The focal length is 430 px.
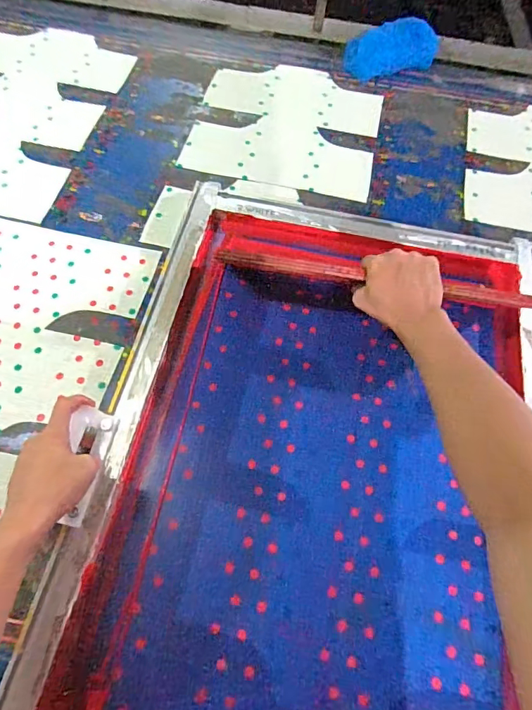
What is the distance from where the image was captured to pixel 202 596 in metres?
0.46

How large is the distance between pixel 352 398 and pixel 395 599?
0.23m

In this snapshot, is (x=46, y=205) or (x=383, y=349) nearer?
(x=383, y=349)

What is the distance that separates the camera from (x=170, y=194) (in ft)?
2.35

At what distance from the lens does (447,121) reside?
0.82 metres

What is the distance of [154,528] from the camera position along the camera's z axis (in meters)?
0.48

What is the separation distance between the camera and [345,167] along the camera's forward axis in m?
0.75

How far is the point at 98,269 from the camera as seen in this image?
25.18 inches

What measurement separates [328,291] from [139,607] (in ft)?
1.50

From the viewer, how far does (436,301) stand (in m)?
0.50

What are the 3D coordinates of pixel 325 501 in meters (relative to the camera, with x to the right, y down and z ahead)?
(0.069, 0.170, 0.504)

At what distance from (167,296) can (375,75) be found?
65.8 centimetres

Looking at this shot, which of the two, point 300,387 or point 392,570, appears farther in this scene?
point 300,387

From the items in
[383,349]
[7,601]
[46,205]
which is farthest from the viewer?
[46,205]

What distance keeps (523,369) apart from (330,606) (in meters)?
0.38

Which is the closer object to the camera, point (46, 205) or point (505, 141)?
point (46, 205)

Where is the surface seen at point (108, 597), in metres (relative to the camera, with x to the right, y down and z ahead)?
(-0.162, 0.249, 0.445)

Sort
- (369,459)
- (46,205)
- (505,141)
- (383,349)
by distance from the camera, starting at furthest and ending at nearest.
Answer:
(505,141) > (46,205) > (383,349) > (369,459)

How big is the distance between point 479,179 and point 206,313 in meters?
0.53

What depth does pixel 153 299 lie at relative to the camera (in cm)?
59.5

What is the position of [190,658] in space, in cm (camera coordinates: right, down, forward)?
(-7.6, 30.5, 43.6)

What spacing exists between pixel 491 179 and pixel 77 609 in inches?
34.03

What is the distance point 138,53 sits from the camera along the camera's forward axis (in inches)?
35.34
